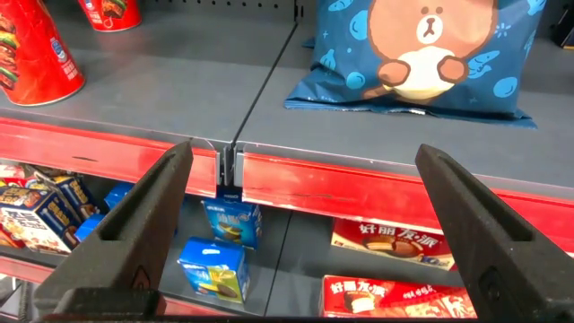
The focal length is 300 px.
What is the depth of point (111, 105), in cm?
28.3
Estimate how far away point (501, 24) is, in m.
0.230
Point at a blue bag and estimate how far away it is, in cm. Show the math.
Location: (417, 56)
Endpoints: (315, 46), (524, 62)
Size in the image = √((524 − 315)² + (62 − 46)²) = 210 px
Actual size ≈ 17.2 cm
Distance from the camera = focal length × actual size ÷ size in the image = 300 × 17.2 ÷ 210 = 24.6 cm
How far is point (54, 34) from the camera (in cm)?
26.7
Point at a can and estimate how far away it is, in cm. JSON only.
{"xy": [114, 16], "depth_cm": 40.5}
